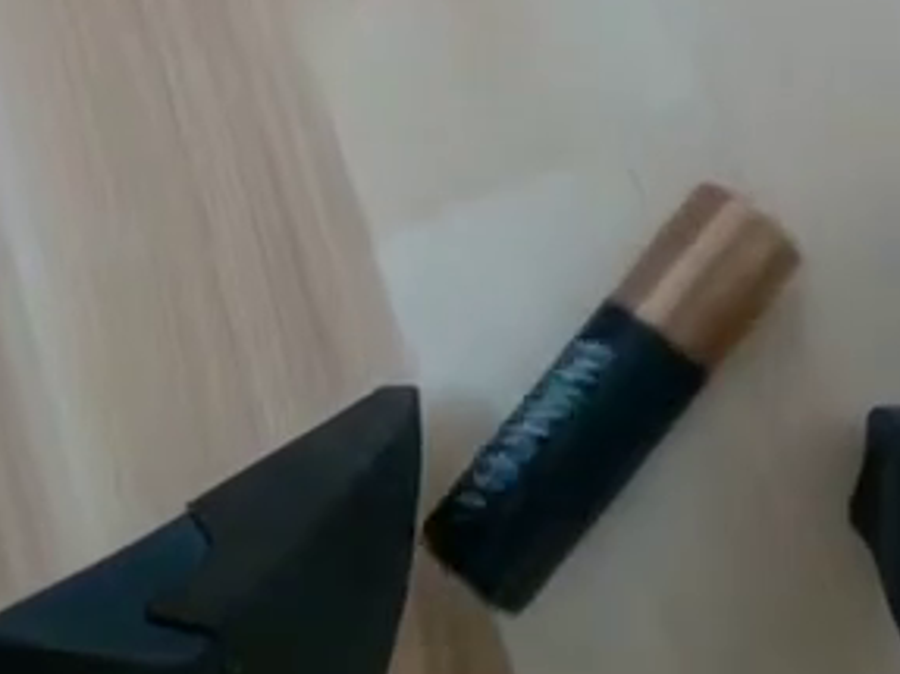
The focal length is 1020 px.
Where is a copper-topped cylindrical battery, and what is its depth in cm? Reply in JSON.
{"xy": [566, 449], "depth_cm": 10.0}
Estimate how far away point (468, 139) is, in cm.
11.9
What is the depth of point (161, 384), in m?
0.118
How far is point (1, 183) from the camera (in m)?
0.125
